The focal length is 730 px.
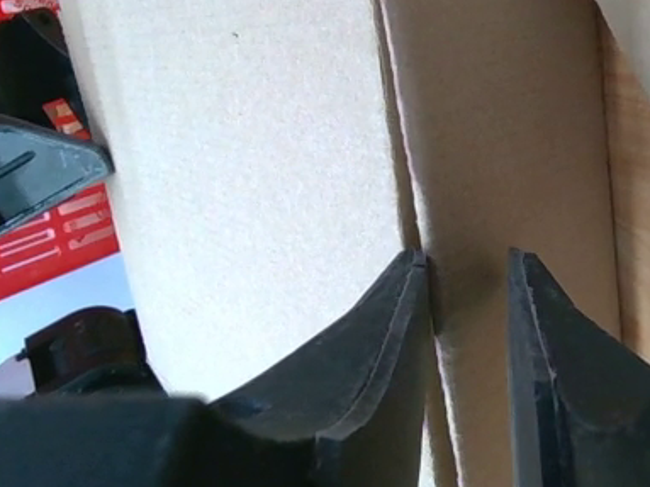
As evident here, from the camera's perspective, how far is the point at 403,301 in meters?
0.110

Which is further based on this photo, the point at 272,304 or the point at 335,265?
the point at 272,304

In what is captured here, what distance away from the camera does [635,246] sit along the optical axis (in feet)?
0.555

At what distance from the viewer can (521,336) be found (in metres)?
0.103

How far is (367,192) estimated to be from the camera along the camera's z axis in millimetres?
150

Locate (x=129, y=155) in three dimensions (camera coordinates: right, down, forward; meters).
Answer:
(-0.077, -0.037, 0.314)

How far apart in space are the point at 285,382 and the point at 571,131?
0.344 ft

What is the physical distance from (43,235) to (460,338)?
500 mm

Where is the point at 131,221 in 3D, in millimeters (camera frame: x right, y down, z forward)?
(-81, -11, 338)

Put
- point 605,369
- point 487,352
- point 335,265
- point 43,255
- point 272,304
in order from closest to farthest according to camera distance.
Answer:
point 605,369 < point 487,352 < point 335,265 < point 272,304 < point 43,255

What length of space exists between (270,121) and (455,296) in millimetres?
69

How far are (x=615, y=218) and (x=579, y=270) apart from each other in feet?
0.060

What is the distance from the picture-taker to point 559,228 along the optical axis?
161 millimetres

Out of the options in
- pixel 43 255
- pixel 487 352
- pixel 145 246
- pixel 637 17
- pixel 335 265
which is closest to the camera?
pixel 637 17

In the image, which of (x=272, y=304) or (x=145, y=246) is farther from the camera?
(x=145, y=246)

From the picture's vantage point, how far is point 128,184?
1.069ft

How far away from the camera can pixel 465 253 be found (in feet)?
0.474

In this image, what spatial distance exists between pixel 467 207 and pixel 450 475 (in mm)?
58

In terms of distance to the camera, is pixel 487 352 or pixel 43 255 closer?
pixel 487 352

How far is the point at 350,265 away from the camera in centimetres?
16.7

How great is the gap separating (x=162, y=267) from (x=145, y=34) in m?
0.098

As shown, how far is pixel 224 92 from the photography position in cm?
20.6

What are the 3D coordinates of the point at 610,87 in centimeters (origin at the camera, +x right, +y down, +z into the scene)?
(6.7, -3.7, 16.1)
